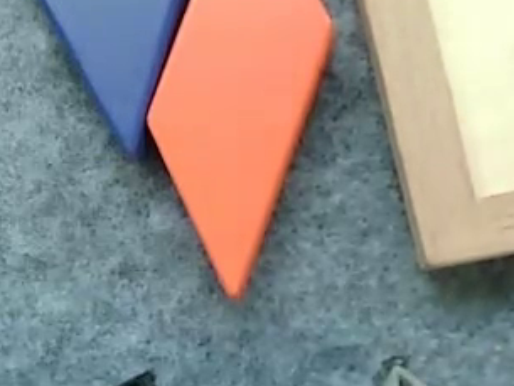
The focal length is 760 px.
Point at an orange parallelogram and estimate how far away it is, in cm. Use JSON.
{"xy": [241, 75], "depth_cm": 12.4}
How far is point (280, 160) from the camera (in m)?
0.12
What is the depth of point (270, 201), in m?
0.12
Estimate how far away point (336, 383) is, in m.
0.13
